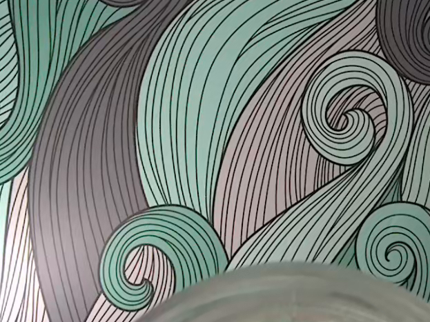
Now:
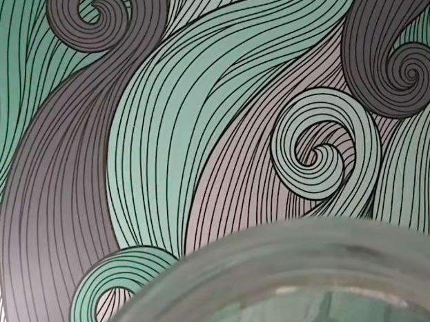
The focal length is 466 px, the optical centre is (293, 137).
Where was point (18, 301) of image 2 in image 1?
[49, 254]
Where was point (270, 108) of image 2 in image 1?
[301, 71]
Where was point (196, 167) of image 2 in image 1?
[225, 129]
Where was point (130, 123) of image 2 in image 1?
[160, 80]
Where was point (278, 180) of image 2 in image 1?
[308, 144]
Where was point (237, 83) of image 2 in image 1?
[269, 44]
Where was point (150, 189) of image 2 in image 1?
[180, 148]
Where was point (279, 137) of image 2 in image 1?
[309, 100]
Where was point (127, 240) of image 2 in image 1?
[156, 198]
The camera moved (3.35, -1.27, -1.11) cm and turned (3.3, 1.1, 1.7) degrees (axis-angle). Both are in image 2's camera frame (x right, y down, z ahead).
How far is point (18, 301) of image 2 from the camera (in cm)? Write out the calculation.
In image 1: (49, 254)
Lens distortion: small, but non-square pixels can throw off triangulation
Depth by eye ≈ 67.9 cm
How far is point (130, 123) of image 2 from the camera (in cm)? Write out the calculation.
In image 1: (160, 80)
Lens distortion: small
With the camera's turn undone = (160, 80) rotated by (-3.3, -1.1, -1.7) degrees = (150, 111)
Parallax in x = 150 − 130 = 20 px
Pixels from centre = 150 − 293 = -143 px
Depth = (focal length × move right − pixels from centre × move ahead) ÷ parallax = (466 × 3.35 − (-143) × (-1.11)) ÷ 20 = (1561.1 − 158.73) ÷ 20 = 1402.37 ÷ 20 = 70.1 cm
